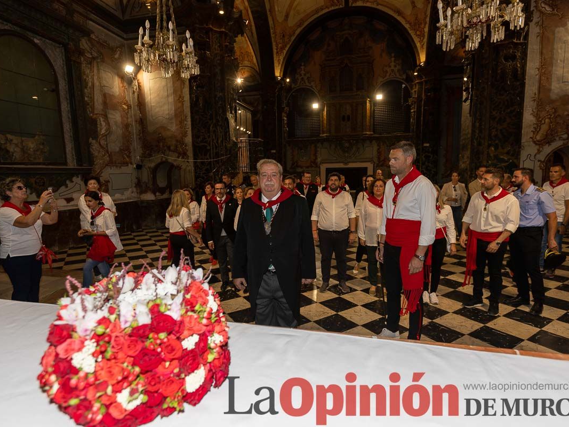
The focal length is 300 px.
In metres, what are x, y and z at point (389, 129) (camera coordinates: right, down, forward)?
(6.44, -5.19, 18.59)

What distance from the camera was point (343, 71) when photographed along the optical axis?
730 inches

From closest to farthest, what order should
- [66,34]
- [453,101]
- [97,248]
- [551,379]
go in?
1. [551,379]
2. [97,248]
3. [66,34]
4. [453,101]

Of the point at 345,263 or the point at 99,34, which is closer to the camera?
the point at 345,263

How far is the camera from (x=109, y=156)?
10950 mm

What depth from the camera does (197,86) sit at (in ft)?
35.7

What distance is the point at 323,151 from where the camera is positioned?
19.5 m

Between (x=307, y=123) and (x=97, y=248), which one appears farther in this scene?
(x=307, y=123)

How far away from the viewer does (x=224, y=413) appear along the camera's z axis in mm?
1222

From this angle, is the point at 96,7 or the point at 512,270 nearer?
the point at 512,270

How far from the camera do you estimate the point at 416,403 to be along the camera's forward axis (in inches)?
50.1

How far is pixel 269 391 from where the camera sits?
134cm

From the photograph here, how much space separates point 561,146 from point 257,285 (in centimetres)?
1125

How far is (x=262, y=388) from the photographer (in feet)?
4.44

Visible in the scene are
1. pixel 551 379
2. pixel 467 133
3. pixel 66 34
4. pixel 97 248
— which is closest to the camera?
pixel 551 379

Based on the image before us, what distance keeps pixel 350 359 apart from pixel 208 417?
28.8 inches

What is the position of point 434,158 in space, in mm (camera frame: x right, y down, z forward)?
(8130, -2963, 16332)

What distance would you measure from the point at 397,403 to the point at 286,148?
63.4 feet

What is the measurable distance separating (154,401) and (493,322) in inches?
174

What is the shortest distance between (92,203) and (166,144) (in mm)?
8294

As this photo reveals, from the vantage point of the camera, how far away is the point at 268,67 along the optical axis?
17.9 meters

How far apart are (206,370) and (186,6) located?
40.9 feet

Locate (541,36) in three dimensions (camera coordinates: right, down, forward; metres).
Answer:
(7.69, -5.32, 9.10)
